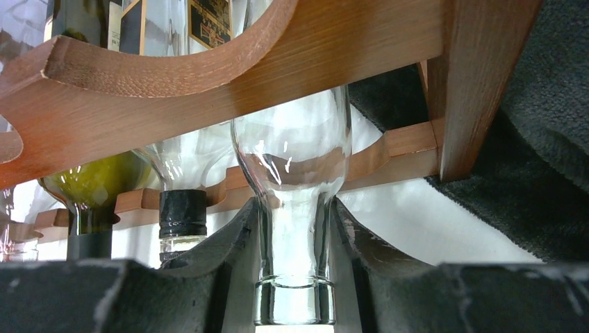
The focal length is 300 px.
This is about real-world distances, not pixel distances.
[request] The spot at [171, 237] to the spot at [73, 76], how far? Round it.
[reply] 12 cm
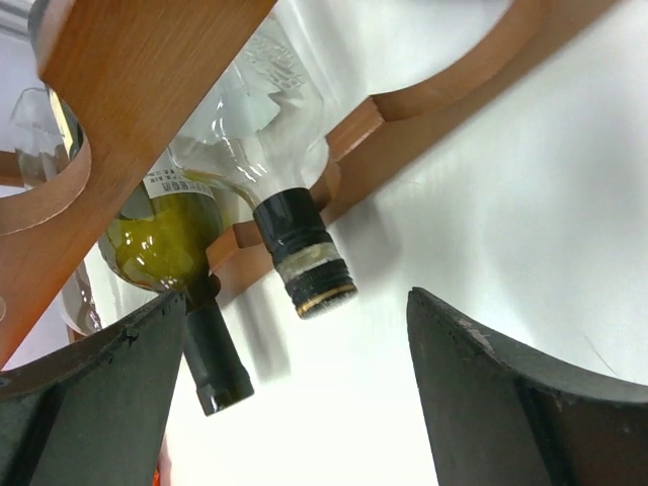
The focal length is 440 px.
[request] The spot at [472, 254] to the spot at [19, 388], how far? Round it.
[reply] 16 cm
